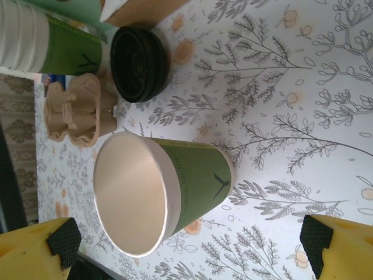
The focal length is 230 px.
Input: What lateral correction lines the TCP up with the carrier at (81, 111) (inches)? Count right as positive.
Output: -6.9
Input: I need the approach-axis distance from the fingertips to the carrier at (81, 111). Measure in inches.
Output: 11.6
